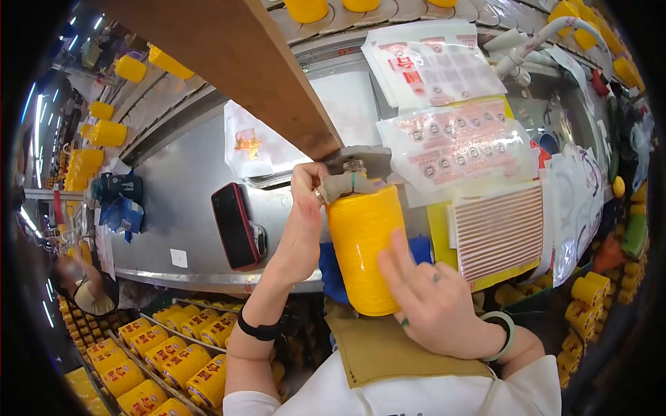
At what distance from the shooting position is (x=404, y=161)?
327mm

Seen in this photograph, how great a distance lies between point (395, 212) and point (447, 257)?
0.18 metres

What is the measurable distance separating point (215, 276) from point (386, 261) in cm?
41.6

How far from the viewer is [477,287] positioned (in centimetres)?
30.3

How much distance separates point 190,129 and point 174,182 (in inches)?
6.05

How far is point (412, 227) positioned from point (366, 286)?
0.15 meters

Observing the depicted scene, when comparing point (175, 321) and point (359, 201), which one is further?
point (175, 321)

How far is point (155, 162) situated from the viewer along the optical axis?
0.47 m

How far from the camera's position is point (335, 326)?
0.960 ft

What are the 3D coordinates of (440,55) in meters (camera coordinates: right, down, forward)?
(0.206, -0.298, 0.325)

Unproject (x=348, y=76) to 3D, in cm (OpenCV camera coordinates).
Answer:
(1.6, -24.0, 36.1)

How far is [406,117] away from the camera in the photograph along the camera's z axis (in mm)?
328

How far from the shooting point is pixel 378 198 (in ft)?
0.71

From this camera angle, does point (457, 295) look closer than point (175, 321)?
Yes

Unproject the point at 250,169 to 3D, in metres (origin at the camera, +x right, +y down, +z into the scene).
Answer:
(-0.171, -0.062, 0.382)

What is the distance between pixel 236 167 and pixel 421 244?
14.85 inches

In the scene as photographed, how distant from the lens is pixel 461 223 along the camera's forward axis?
304 mm

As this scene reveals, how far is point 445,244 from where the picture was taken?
0.32 meters

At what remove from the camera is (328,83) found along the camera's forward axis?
364 millimetres

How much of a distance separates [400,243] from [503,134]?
31.4cm
